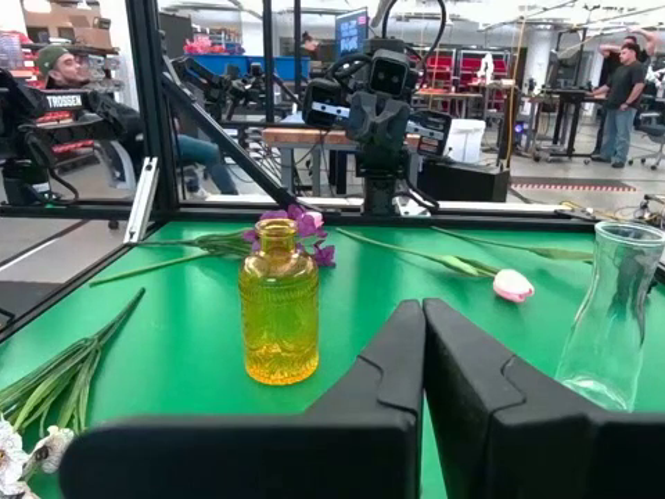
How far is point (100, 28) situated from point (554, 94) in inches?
196.50

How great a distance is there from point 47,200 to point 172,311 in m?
0.515

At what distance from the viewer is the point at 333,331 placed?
44.2 cm

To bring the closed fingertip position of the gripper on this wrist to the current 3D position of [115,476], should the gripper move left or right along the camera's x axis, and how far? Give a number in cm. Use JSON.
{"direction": "left", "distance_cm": 3.7}

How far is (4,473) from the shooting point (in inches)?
9.83

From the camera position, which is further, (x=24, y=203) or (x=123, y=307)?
(x=24, y=203)

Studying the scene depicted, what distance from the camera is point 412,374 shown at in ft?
0.223

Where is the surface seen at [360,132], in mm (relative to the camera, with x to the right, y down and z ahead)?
(37, -149, 568)

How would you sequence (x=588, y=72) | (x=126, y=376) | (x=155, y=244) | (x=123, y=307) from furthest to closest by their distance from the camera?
(x=588, y=72) → (x=155, y=244) → (x=123, y=307) → (x=126, y=376)

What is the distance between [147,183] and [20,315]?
29.7 cm

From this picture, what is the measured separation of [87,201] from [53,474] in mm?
654

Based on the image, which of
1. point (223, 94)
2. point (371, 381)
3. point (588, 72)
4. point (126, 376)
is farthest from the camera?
point (588, 72)

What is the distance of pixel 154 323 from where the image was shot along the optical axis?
0.454m

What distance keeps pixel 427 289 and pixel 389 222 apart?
255mm

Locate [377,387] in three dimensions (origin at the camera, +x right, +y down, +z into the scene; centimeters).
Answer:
(0.7, 2.0, 6.4)

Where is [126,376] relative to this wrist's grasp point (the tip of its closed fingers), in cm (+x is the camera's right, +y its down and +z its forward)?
(-18.5, 8.4, 26.8)

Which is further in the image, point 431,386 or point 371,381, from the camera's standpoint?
point 431,386

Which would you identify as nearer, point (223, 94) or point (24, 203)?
point (24, 203)

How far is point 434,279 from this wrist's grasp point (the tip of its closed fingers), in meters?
0.466

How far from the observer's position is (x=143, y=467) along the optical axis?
36 millimetres

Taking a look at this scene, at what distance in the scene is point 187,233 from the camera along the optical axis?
71.6 centimetres

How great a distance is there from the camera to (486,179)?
281.5 cm

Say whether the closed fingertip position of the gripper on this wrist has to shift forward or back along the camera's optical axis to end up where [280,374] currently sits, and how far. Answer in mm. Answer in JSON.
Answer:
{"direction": "forward", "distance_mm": 251}

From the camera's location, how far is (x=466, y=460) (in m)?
0.069

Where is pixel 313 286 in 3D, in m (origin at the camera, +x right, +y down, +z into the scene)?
(-0.014, 0.029, 0.358)

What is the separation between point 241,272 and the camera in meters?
0.347

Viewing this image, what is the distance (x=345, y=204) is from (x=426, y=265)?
0.975 ft
